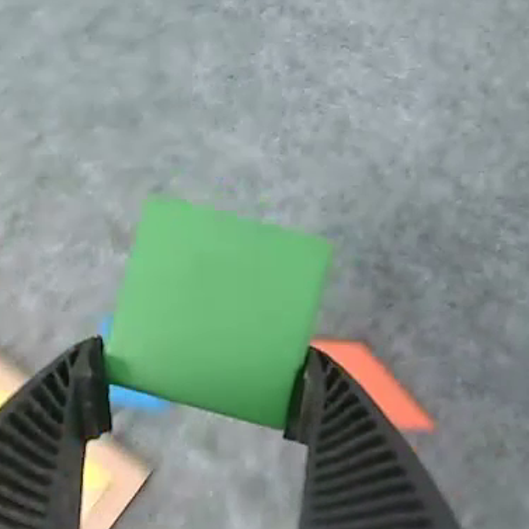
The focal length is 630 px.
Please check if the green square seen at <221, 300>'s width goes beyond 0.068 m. Nope.
